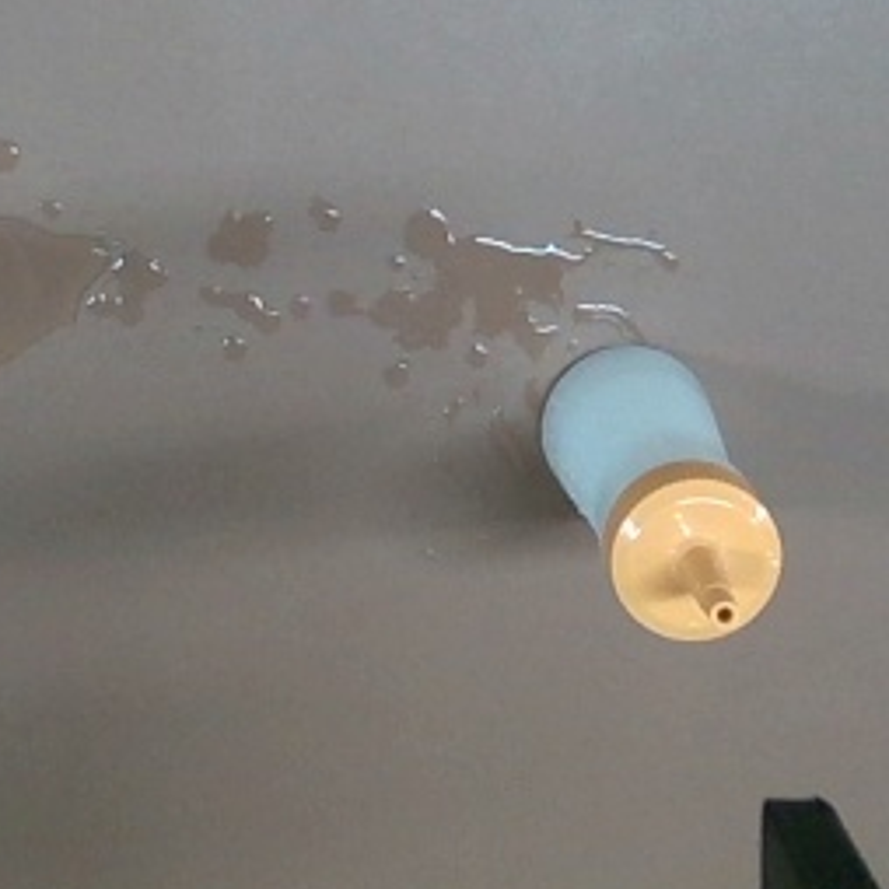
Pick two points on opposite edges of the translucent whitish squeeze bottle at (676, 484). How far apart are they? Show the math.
Real size ≈ 4.6 cm
Edge pixels: (595, 528), (725, 459)
Apparent size = √((725 − 595)² + (528 − 459)²) = 147 px
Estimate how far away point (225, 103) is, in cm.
54.1
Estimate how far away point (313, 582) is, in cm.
58.1
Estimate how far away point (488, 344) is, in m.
0.563
